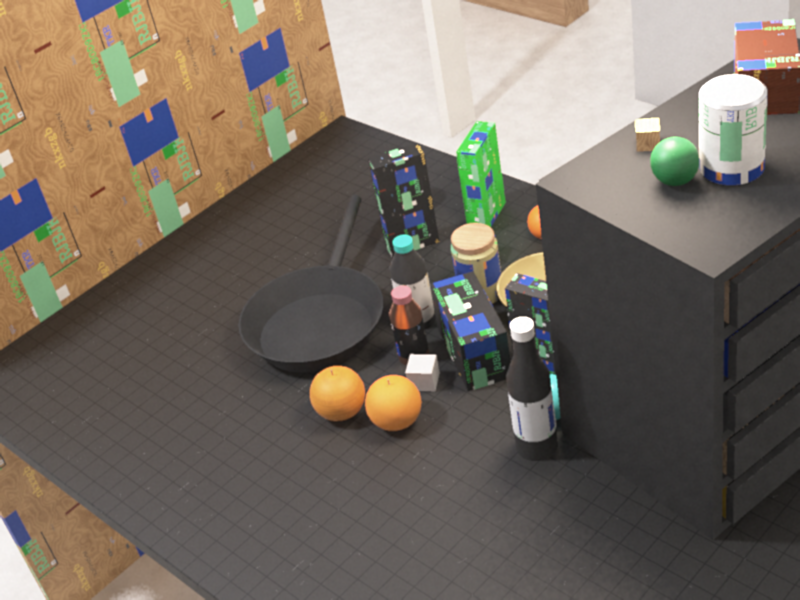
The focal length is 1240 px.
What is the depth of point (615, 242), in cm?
143.5
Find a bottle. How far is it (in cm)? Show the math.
Pixel: (412, 276)
Edges: (393, 285), (428, 279)
Span in the image = √((428 - 393)² + (285 - 279)²) = 36 px
Actual span ≈ 5.5 cm
Distance = focal length · actual span / span in the image = 1240 · 5.5 / 36 = 189.4 cm
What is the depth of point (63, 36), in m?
2.02
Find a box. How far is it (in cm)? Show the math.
Pixel: (471, 330)
Edges: (447, 279), (496, 381)
Span in the image = √((496 - 447)² + (381 - 279)²) = 113 px
Actual span ≈ 18.1 cm
Distance = focal length · actual span / span in the image = 1240 · 18.1 / 113 = 198.6 cm
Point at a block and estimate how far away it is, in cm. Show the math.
Pixel: (423, 372)
Edges: (422, 355), (422, 390)
Span in the image = 390 - 355 = 35 px
Actual span ≈ 5.3 cm
Distance = focal length · actual span / span in the image = 1240 · 5.3 / 35 = 187.8 cm
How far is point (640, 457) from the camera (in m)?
1.64
